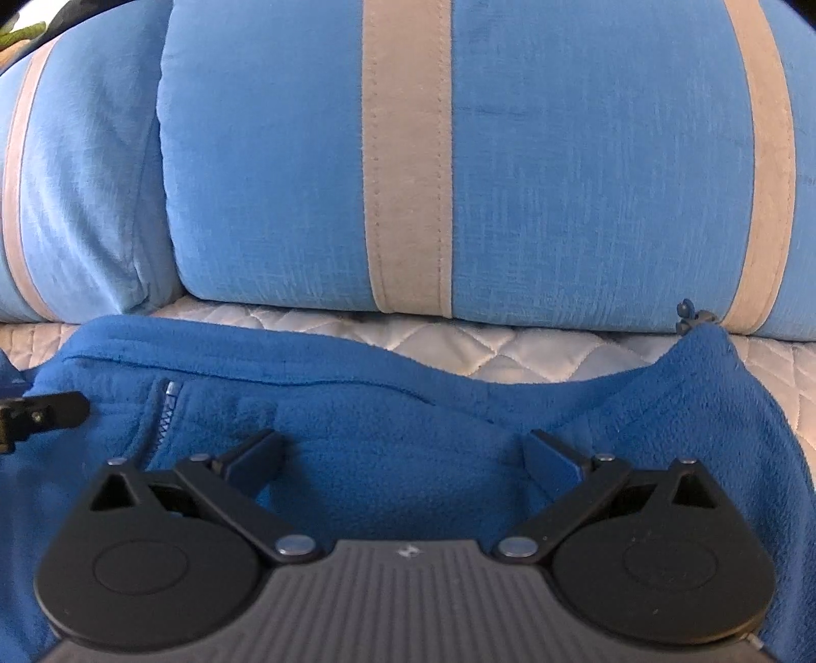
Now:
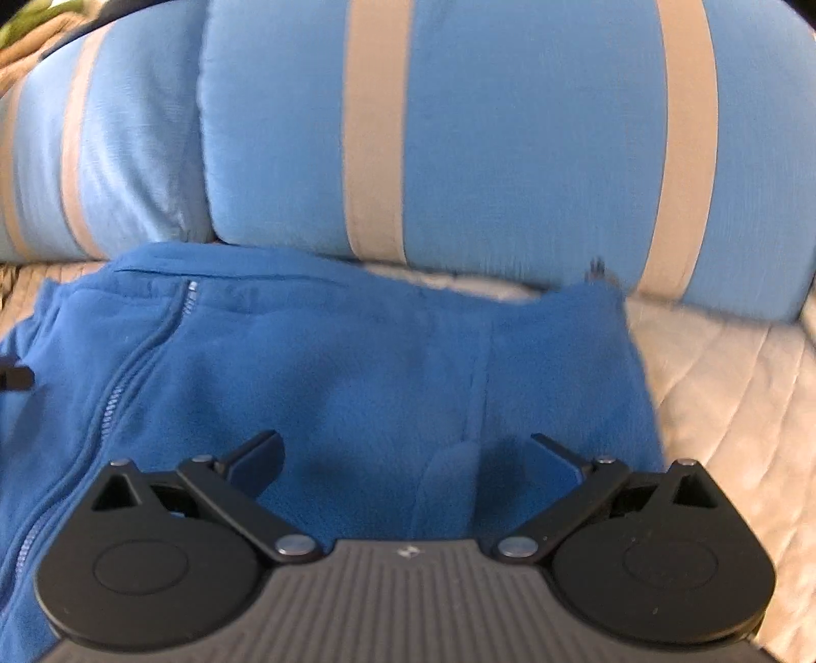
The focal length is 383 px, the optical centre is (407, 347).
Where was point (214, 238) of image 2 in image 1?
[183, 293]
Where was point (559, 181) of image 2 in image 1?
[653, 203]
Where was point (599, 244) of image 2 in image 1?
[691, 279]
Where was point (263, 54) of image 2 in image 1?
[242, 39]
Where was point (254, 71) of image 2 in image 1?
[229, 62]
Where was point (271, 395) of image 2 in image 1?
hidden
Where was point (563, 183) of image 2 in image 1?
[657, 205]
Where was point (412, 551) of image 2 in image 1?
on the gripper
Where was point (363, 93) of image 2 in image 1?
[390, 81]
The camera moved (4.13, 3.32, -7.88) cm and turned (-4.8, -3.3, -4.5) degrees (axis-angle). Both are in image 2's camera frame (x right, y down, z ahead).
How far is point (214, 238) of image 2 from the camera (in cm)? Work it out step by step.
In image 1: (183, 293)
Lens distortion: too large to triangulate
Estimated depth ≈ 35.0 cm
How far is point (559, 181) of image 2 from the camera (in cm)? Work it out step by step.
In image 1: (653, 203)
Lens distortion: too large to triangulate
Estimated depth ≈ 22.2 cm
